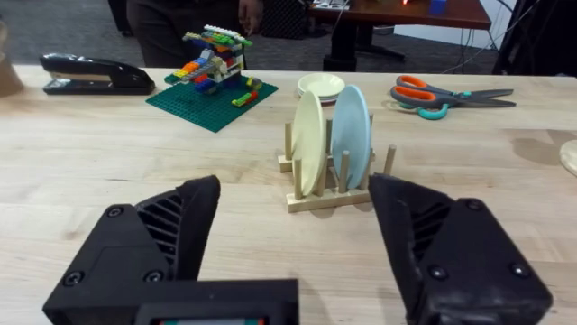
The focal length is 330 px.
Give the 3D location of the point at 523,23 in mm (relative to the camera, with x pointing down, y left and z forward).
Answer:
(-818, -1410, 2011)

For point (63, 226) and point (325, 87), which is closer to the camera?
point (63, 226)

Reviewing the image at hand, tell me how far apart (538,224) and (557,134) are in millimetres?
201

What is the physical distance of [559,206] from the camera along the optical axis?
37.5 centimetres

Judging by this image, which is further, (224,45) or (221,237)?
(224,45)

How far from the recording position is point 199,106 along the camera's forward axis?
53.6cm

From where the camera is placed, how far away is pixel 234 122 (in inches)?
19.92

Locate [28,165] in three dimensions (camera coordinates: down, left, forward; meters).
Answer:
(0.010, 0.346, 0.431)

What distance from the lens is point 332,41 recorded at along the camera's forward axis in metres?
1.432

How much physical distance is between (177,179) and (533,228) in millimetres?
407

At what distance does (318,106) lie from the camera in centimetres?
32.1

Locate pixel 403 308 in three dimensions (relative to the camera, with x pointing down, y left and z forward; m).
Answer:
(0.131, -0.096, 0.286)

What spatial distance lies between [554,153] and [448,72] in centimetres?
237.7

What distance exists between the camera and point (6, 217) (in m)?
0.366

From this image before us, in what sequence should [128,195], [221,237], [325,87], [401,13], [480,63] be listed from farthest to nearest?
[480,63]
[401,13]
[325,87]
[128,195]
[221,237]

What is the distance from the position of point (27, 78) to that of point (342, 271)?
680 millimetres

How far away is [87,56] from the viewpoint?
2925 mm

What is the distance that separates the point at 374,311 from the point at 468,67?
9.260 feet

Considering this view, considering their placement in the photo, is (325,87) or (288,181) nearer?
(288,181)

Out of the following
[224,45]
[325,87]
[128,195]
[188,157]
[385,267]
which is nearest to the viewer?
[385,267]

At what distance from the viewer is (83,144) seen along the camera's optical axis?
465mm

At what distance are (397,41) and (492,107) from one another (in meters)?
2.739

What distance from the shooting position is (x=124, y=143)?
0.468 m
